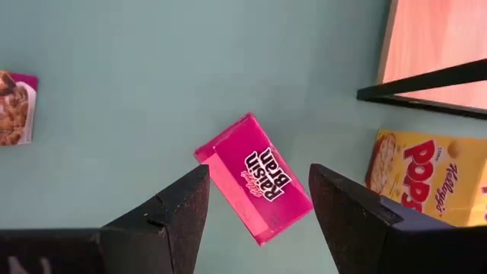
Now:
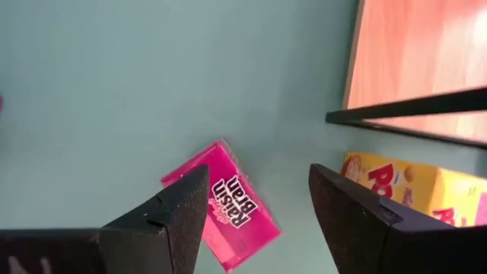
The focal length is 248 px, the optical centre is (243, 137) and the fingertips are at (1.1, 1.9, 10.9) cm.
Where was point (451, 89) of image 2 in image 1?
out of view
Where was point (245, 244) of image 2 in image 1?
[278, 218]
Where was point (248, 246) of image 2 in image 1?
[281, 219]
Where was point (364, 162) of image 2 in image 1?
[399, 140]
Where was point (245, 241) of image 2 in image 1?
[278, 215]
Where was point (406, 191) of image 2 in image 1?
[450, 167]
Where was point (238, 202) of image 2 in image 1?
[272, 175]
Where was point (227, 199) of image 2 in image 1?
[260, 171]
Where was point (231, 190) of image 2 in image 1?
[264, 163]
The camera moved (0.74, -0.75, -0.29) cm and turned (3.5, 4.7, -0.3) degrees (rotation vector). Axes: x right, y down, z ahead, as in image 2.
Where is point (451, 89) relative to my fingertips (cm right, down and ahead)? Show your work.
Match in image 1: out of view, so can't triangulate
Depth by eye ≈ 24.1 cm
Right of the camera ≈ 20.5 cm
Down from the camera ≈ -4.8 cm
From the fingertips = (right, down, depth) - fingertips = (20.5, -4.8, 24.1) - (1.1, 1.9, 10.9) = (19.4, -6.7, 13.2) cm
Would the fingertips close on that exact spot? no
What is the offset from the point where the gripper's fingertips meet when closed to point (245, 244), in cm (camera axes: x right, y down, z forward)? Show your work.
Match in image 1: (278, 218)
Lens distortion: small
With the camera's turn undone = (278, 218) rotated by (-3.5, -4.7, 0.3) degrees = (258, 235)
Shift in x = 258 - 245 = 13 px
Pixels from centre = 258 - 243 = 15 px
Depth = (focal length * move right - pixels from centre * move ahead) / shift = (248 * 0.74 - 15 * (-0.29)) / 13 = (183.52 - (-4.35)) / 13 = 187.87 / 13 = 14.5 cm
Right of the camera = (x - centre x) * depth / focal length = (245 - 243) * 14.5 / 248 = 0.1 cm
Down from the camera = (y - centre y) * depth / focal length = (244 - 137) * 14.5 / 248 = 6.3 cm
From the fingertips = (right, down, depth) - fingertips = (0.1, 6.3, 14.5) - (1.1, 1.9, 10.9) = (-1.0, 4.4, 3.6) cm
Would the fingertips close on that exact spot? no
